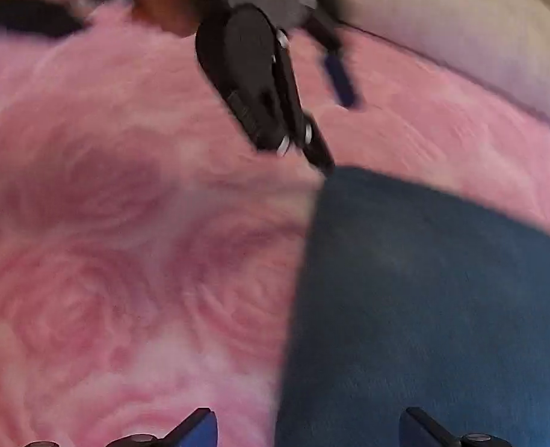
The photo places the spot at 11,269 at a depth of 26.0 centimeters.
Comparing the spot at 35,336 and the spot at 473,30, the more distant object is the spot at 473,30.
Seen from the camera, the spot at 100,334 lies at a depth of 24.6 centimeters.
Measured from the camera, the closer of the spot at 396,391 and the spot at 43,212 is the spot at 396,391.
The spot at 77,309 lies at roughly 25.3 centimeters from the camera.
